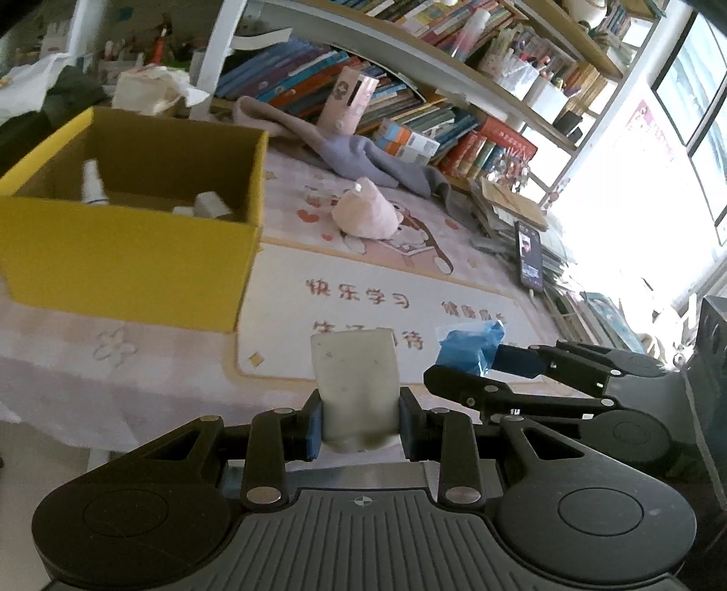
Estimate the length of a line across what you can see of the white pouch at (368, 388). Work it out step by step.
Actual size: about 3.0 cm
Edges: (320, 394), (400, 385)
Size in pixels = sqrt((400 - 320)^2 + (394 - 385)^2) = 81 px
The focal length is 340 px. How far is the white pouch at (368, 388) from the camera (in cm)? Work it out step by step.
Distance from the camera = focal length * actual size / size in pixels = 340 * 3.0 / 81 = 12.6 cm
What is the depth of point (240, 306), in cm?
27.3
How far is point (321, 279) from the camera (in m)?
0.399
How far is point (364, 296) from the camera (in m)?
0.412
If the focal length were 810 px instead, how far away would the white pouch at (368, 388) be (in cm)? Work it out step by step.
Distance from the camera = focal length * actual size / size in pixels = 810 * 3.0 / 81 = 30.0 cm
